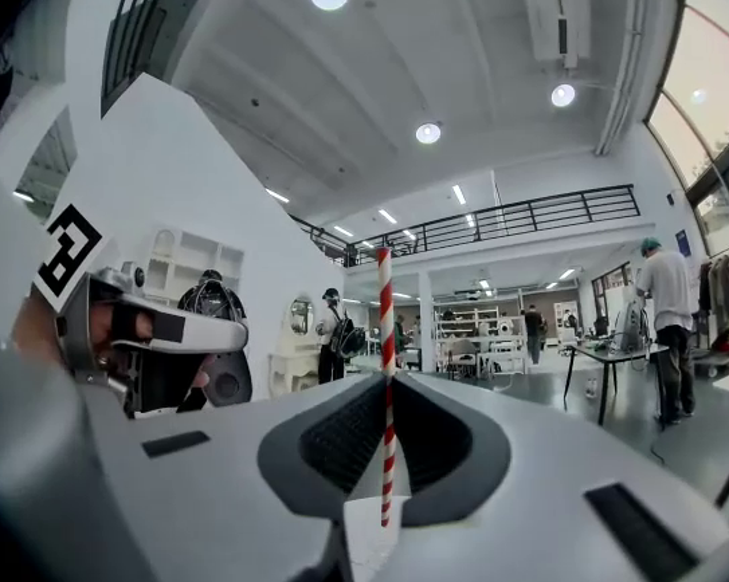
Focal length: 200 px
Relative to the camera, pixel (324, 338) sits at a depth of 2.65 m.
The Euclidean distance from pixel (329, 113) to pixel (324, 338) measures 5.62 m.
The distance between the camera and pixel (355, 110) comes out to 4.21 m.
distance from pixel (470, 161) to pixel (483, 118) is roughly 1.23 m
In camera coordinates, pixel (274, 258) has a depth of 2.67 m.
The front-to-back separation from pixel (483, 118) back to pixel (329, 113) is 0.74 m.
The distance between the lens and pixel (296, 101) is 3.99 m.
